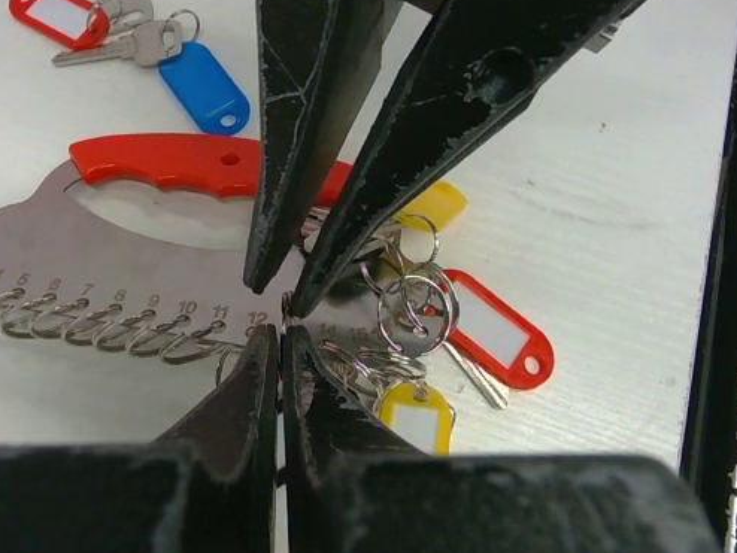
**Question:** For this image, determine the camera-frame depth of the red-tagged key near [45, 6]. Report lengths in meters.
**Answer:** It's about 0.243 meters away.

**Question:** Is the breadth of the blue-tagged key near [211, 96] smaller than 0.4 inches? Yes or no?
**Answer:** No.

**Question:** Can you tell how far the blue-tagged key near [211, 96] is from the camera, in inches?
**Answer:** Looks like 8.8 inches.

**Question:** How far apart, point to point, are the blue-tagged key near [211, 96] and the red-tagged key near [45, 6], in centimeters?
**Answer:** About 8.6 centimeters, straight-line.

